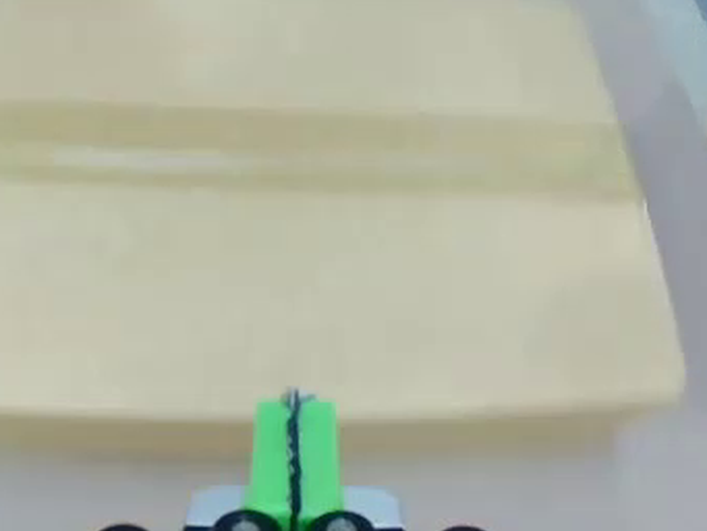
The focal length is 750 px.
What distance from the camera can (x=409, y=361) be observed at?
31.5 cm

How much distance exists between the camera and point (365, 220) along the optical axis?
341mm

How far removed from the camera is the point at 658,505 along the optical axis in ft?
1.340

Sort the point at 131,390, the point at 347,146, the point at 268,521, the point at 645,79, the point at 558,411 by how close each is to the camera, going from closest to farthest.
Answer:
the point at 268,521, the point at 131,390, the point at 558,411, the point at 347,146, the point at 645,79

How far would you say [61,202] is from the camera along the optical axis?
31.7 cm

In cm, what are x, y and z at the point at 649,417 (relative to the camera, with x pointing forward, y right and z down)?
(43.1, 18.6, 9.4)

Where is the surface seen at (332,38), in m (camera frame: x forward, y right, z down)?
(0.391, -0.010, -0.123)

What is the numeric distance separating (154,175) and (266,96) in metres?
0.073

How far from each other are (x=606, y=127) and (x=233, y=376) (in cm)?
24.7

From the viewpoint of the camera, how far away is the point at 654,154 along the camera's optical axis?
52.0cm

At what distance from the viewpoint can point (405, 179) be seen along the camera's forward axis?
35.7cm

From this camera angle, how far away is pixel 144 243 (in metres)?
0.317

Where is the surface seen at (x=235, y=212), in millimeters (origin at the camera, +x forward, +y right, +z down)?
(332, -53, -24)

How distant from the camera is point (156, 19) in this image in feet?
1.245

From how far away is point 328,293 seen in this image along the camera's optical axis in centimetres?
32.2

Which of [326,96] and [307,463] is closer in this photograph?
[307,463]

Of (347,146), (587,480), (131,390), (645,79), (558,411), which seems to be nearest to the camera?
(131,390)

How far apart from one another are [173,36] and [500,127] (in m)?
0.181

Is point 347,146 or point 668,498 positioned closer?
point 347,146

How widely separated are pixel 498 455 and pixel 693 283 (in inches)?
7.60

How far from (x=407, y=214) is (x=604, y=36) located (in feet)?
1.083

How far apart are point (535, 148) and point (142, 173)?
0.202m
